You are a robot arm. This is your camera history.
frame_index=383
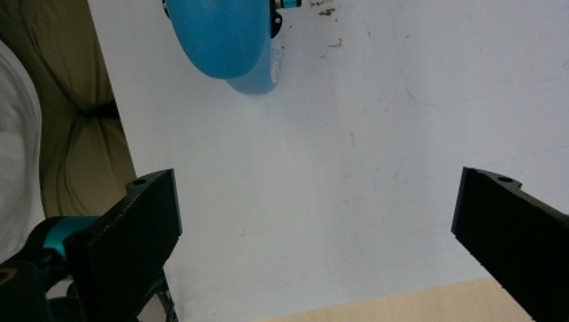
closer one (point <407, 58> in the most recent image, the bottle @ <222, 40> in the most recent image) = The bottle @ <222, 40> in the most recent image
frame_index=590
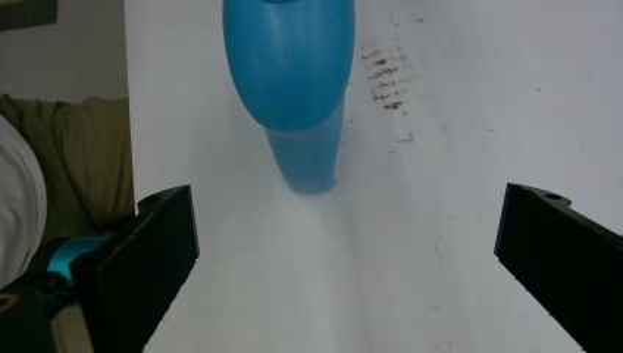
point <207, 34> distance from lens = 31.7cm
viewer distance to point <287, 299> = 24.7cm
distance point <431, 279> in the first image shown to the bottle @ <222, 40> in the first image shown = 32.0cm
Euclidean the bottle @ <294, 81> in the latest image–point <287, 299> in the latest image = 18.4cm
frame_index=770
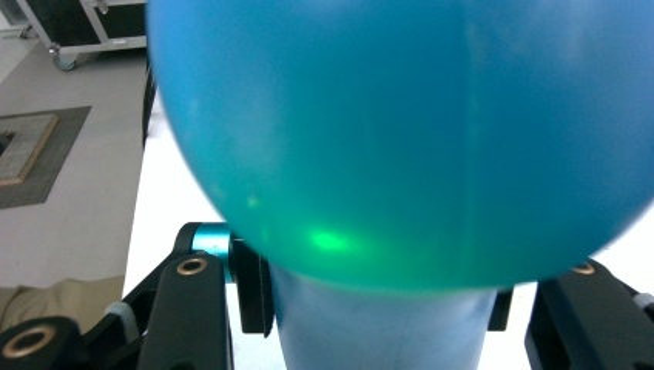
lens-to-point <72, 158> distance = 136.4cm
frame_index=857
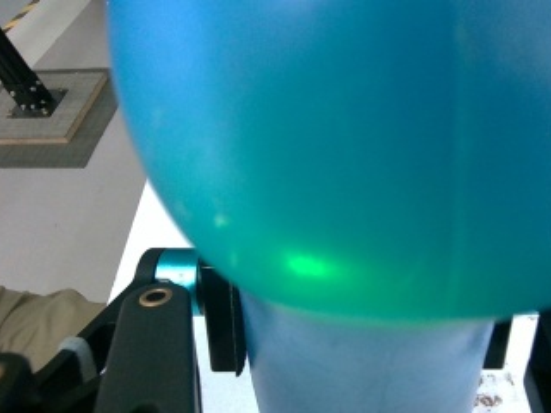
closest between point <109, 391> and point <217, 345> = Point <109, 391>
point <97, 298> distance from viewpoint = 105.9cm
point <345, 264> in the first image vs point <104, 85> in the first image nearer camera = Point <345, 264> in the first image
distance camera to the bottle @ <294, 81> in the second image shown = 11.7cm
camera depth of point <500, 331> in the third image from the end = 23.2cm
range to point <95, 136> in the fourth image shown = 147.9cm
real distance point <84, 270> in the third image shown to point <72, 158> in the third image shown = 58.9cm
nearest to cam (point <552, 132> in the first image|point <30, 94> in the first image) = Point <552, 132> in the first image
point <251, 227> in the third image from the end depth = 26.3cm
